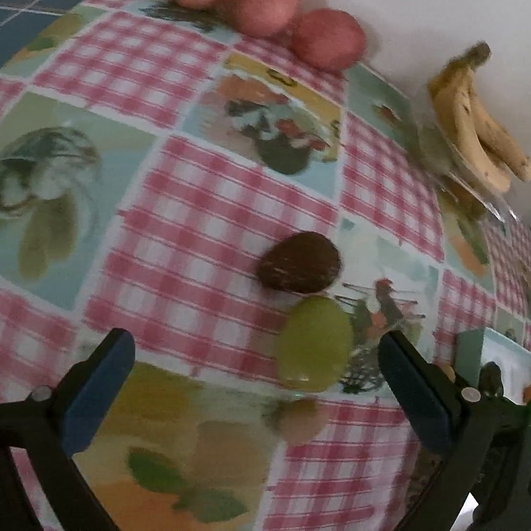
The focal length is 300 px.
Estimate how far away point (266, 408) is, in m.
0.143
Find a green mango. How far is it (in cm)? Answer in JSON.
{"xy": [314, 342], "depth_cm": 13.1}
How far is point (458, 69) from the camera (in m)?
0.207
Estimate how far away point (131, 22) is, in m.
0.196
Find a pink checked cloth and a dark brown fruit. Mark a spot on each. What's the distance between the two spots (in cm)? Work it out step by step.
Pink checked cloth: pixel (173, 233), depth ≈ 15.7 cm
Dark brown fruit: pixel (300, 262), depth ≈ 14.9 cm
Gap in the image plane ≈ 6.9 cm
Depth gap = 15.7 - 14.9 = 0.8 cm
Total distance = √(gap in the image plane² + depth gap²) = √(6.9² + 0.8²) = 6.9 cm
